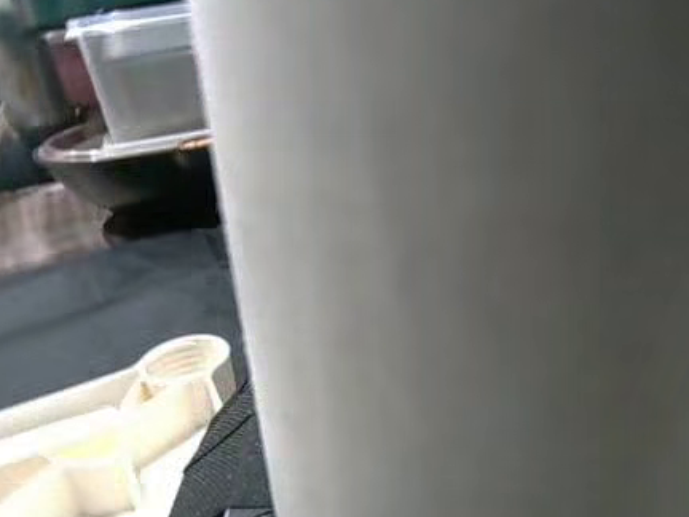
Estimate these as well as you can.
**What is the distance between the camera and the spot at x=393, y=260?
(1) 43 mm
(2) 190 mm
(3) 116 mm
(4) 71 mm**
1

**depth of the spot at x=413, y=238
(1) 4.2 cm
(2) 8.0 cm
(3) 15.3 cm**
1

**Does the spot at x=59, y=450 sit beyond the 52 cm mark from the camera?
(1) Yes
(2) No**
2

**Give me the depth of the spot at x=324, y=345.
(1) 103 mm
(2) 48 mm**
2

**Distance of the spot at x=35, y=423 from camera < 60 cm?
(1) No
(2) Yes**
2

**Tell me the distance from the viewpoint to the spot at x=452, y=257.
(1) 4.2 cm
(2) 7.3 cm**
1

